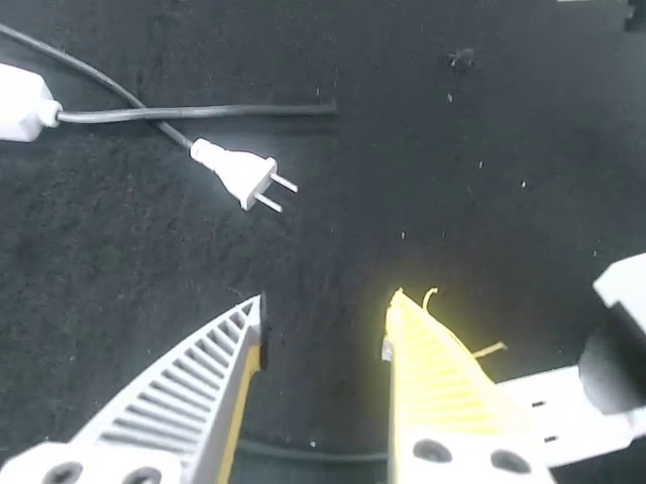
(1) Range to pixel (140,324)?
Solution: 191 mm.
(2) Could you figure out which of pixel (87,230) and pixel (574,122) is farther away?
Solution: Pixel (574,122).
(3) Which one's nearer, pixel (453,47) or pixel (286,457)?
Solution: Pixel (286,457).
